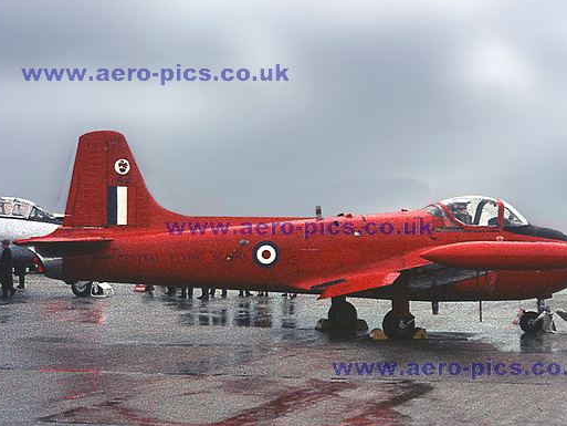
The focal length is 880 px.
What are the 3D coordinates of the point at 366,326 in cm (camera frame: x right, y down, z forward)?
(179, 245, 1886)

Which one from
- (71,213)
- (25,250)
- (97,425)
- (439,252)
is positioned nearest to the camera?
(97,425)

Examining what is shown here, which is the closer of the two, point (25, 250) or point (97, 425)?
point (97, 425)

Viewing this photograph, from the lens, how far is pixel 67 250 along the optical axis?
1749 cm

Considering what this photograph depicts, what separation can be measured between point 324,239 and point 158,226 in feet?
11.8

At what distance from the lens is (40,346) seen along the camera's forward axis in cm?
1565

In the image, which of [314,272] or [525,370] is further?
[314,272]

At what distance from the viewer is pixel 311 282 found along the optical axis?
17.5 metres

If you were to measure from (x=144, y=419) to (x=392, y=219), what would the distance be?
9.51 meters

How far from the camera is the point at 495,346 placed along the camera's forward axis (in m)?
15.5

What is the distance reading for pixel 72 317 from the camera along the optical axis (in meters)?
21.8

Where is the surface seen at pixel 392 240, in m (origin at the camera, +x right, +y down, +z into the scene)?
(2.19, 0.55, 17.49)

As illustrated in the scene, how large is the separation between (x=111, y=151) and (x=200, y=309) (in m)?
6.60

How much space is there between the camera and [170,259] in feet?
56.8

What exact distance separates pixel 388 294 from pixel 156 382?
252 inches

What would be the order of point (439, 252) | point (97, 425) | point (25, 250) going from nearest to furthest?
point (97, 425), point (439, 252), point (25, 250)

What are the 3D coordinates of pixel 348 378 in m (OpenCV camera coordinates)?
(0.89, 2.25, 11.88)

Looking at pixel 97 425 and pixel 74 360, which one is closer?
pixel 97 425

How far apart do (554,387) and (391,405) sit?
8.20 feet

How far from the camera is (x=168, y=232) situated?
18000 mm

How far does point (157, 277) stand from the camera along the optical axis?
56.8 ft

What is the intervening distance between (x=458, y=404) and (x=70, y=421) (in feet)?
14.2

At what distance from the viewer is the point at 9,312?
22.8 meters
